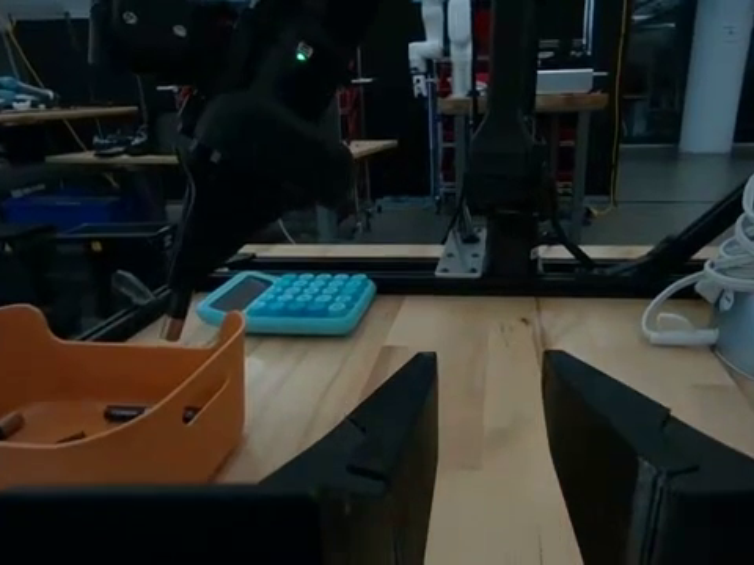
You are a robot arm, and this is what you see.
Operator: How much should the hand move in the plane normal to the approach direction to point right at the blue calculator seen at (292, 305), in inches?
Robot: Left 5.7 inches, down 4.8 inches
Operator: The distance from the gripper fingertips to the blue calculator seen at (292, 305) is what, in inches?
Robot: Approximately 15.5 inches
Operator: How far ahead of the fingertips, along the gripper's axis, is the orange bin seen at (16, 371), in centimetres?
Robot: Approximately 21.9 centimetres
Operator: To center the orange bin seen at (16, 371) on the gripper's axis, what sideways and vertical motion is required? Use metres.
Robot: Left 0.310 metres, down 0.123 metres
